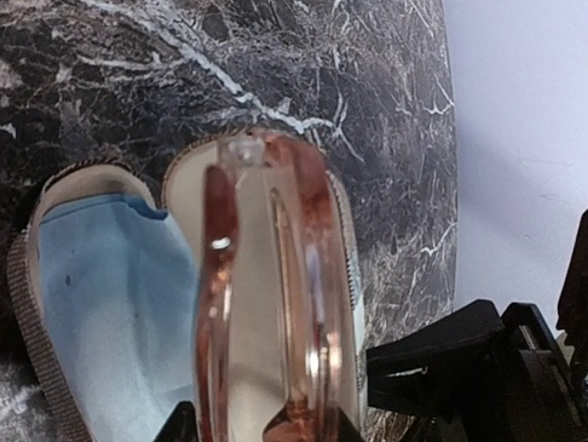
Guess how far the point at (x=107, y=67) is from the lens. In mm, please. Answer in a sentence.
The range from the camera to the point at (x=107, y=67) is 122 mm.
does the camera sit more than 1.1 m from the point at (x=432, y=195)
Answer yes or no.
No
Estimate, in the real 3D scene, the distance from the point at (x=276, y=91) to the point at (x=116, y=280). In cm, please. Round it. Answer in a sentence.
A straight line from the point at (x=276, y=91) to the point at (x=116, y=280) would be 13 cm long.
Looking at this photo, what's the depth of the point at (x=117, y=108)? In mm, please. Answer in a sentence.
The camera sees the point at (x=117, y=108) at a depth of 128 mm.
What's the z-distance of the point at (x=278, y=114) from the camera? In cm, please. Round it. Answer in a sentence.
Relative to the camera, the point at (x=278, y=114) sits at a depth of 21 cm.
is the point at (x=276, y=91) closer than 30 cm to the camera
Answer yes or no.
Yes
